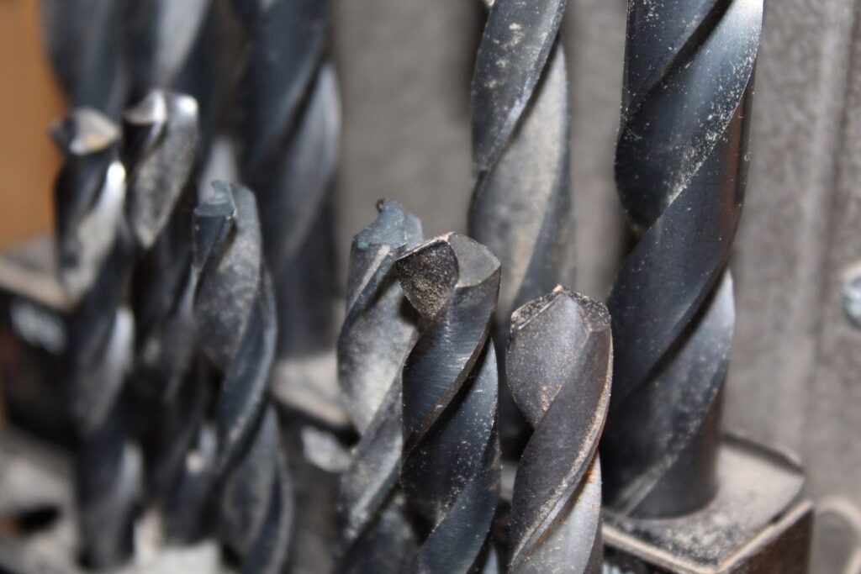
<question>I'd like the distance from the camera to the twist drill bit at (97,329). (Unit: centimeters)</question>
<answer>Approximately 19 centimetres.</answer>
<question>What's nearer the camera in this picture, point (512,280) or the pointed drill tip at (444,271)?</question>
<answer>The pointed drill tip at (444,271).</answer>
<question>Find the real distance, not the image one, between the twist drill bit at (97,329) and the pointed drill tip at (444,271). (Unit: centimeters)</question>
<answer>Approximately 6 centimetres.</answer>
